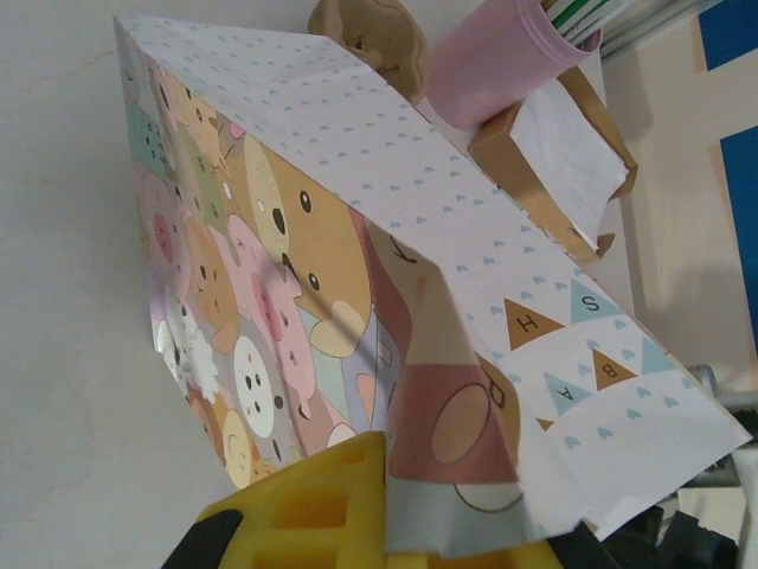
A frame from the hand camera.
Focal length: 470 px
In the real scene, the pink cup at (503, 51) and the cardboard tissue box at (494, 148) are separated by 109mm, point to point.
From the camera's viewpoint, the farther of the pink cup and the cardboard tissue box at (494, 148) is the cardboard tissue box.
